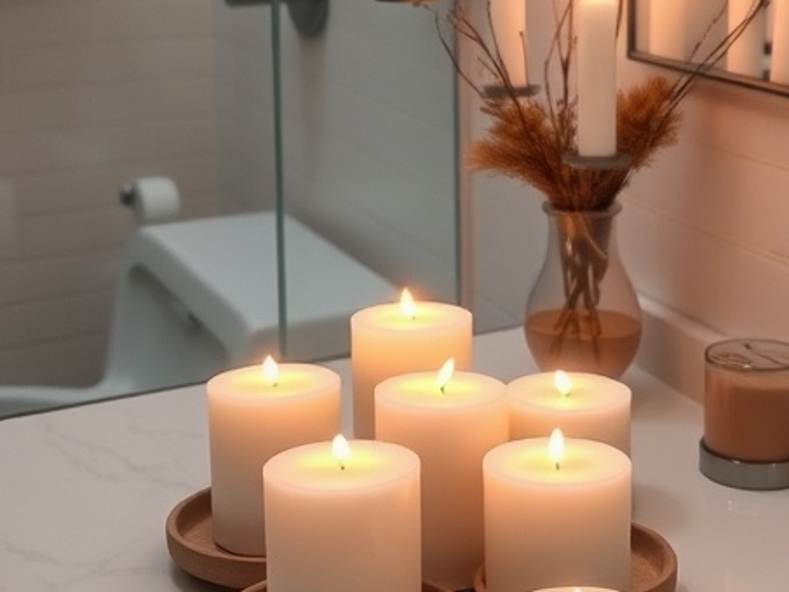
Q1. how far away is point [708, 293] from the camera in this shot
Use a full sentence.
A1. Point [708, 293] has a depth from the camera of 1.54 m.

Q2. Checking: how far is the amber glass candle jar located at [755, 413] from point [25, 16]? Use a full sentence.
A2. The real-world distance between the amber glass candle jar located at [755, 413] and point [25, 16] is approximately 0.78 m.

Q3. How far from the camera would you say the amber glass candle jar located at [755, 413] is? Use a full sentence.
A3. The distance between the camera and the amber glass candle jar located at [755, 413] comes out to 1.36 m.

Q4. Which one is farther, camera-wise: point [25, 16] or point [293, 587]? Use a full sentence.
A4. Comparing point [25, 16] with point [293, 587], the object at greater depth is point [25, 16].

